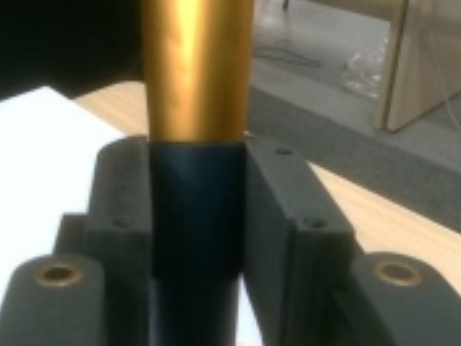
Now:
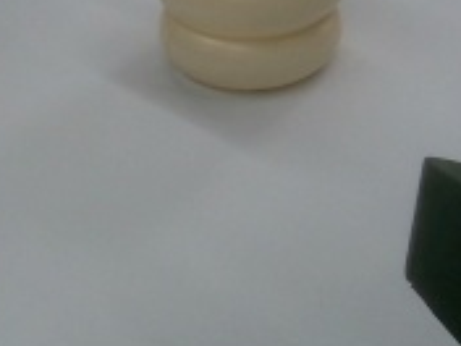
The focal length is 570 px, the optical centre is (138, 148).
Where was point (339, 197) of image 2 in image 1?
out of view
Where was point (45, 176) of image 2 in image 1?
out of view
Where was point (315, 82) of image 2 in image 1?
out of view
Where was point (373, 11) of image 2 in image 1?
out of view
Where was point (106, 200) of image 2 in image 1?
out of view
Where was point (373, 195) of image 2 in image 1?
out of view
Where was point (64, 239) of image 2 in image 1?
out of view
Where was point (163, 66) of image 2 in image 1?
out of view
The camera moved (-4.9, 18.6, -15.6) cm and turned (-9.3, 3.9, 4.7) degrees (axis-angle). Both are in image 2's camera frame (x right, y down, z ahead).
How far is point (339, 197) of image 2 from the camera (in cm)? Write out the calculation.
In image 1: out of view, so can't triangulate
Depth by eye ≈ 24.9 cm
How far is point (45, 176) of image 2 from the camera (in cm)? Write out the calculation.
In image 1: out of view, so can't triangulate
Depth by eye ≈ 27.4 cm
